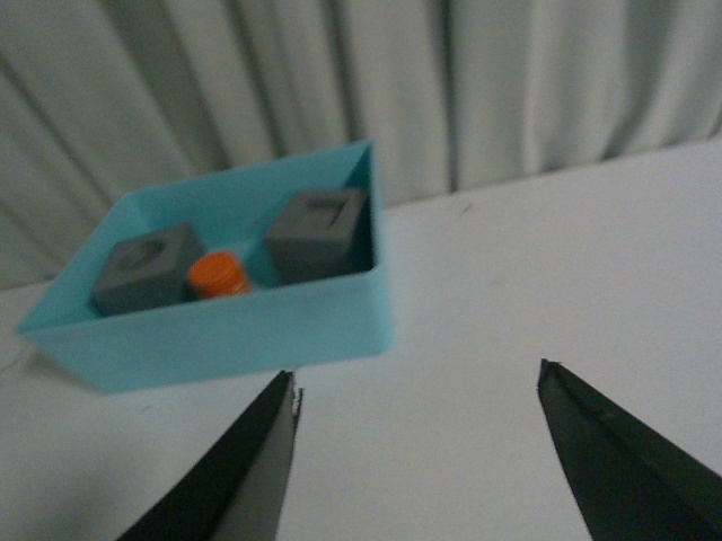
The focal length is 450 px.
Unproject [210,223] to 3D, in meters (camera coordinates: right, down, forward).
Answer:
(-0.195, -0.067, 0.578)

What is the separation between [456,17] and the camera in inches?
17.25

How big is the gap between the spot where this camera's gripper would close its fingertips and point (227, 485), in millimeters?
45

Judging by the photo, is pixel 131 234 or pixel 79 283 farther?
pixel 131 234

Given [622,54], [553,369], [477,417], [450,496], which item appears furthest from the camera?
[622,54]

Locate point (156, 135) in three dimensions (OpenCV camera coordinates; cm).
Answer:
(-23.4, -16.0, 51.0)

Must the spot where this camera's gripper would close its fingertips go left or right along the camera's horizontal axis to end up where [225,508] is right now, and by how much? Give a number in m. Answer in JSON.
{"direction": "left", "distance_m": 0.027}

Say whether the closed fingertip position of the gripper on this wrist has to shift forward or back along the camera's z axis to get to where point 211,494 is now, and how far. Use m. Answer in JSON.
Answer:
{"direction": "back", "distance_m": 0.036}

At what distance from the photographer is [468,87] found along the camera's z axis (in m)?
0.487

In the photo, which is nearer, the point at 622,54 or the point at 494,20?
the point at 494,20

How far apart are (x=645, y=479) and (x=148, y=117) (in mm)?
551

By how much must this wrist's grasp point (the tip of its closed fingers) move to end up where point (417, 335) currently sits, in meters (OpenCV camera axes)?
(0.046, 0.034, 0.327)

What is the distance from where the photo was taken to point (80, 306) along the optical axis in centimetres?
44.1

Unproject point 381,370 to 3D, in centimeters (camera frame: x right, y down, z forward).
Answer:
(1.8, 8.5, 40.6)

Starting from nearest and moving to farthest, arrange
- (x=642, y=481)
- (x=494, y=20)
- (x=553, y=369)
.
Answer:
1. (x=642, y=481)
2. (x=553, y=369)
3. (x=494, y=20)

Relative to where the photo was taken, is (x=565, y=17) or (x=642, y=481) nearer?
(x=642, y=481)

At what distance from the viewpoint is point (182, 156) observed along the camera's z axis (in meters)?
0.537

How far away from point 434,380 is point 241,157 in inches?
13.22

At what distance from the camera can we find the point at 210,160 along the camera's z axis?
546mm

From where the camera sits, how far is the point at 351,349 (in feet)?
1.306

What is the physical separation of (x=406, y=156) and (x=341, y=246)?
0.185 m

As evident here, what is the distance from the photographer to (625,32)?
480 millimetres

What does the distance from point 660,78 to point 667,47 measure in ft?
0.112

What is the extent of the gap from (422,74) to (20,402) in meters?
0.559

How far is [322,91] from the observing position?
47.1 cm

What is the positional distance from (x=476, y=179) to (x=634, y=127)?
201 mm

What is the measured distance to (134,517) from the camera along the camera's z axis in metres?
0.353
